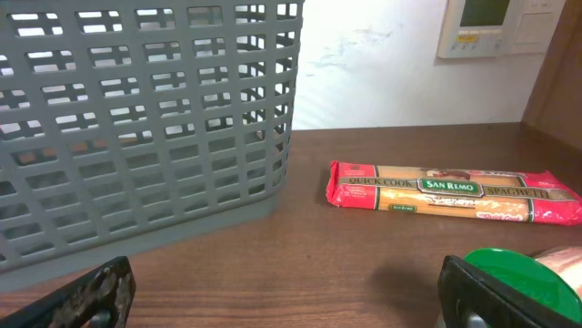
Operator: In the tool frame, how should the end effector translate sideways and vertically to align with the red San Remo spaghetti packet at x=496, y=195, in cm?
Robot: 25.6 centimeters to the right, 11.6 centimeters down.
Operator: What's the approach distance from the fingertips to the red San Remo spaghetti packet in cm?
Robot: 24.4 centimeters.
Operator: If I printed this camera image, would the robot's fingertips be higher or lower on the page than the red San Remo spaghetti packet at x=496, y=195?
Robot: Lower.
